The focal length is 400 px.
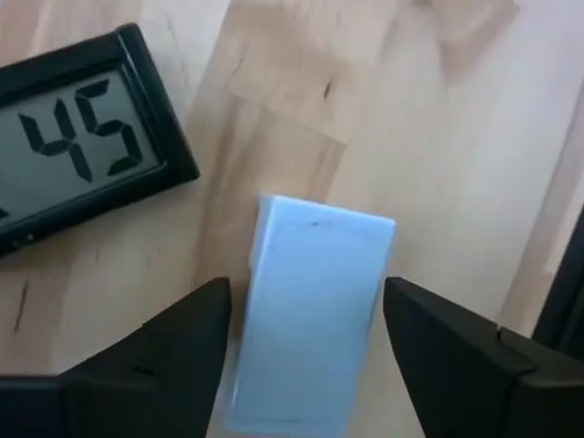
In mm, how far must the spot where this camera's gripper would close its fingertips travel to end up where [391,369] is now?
41

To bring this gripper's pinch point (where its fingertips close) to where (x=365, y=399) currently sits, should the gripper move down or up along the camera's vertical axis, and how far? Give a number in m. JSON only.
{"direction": "down", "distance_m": 0.036}

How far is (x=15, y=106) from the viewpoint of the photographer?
74mm

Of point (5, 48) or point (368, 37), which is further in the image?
point (368, 37)

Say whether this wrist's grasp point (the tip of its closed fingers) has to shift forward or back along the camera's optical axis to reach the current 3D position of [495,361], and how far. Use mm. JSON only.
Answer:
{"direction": "back", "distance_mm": 46}

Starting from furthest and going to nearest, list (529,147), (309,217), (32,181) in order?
(529,147) > (309,217) > (32,181)

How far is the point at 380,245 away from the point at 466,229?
0.128ft

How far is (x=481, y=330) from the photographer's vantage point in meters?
0.074

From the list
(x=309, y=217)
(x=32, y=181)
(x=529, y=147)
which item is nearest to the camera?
(x=32, y=181)

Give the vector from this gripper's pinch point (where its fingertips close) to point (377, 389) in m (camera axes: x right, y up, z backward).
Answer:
(0.022, -0.034, -0.015)

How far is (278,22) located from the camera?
0.097 m

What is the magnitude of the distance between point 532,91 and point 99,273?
0.447 ft

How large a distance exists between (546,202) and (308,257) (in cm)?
9.0

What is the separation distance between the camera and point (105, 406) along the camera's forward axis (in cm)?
4.1

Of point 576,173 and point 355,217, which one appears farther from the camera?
point 576,173

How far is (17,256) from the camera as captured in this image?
0.285ft

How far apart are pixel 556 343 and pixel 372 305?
3.39 inches

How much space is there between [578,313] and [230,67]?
0.147 meters

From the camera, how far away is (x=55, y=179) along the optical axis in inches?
3.02

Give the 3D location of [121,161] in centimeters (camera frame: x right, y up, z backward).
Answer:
(-3.6, 1.2, -8.1)

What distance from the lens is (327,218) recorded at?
3.89 inches

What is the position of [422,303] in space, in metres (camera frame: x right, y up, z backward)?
(0.029, -0.019, -0.087)

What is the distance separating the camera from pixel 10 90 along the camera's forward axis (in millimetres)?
72

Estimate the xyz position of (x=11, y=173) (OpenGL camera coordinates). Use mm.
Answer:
(-55, 9, -74)

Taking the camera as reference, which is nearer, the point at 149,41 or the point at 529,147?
the point at 149,41

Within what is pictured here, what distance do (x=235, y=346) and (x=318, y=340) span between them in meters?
0.023

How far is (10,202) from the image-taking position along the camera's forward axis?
75mm
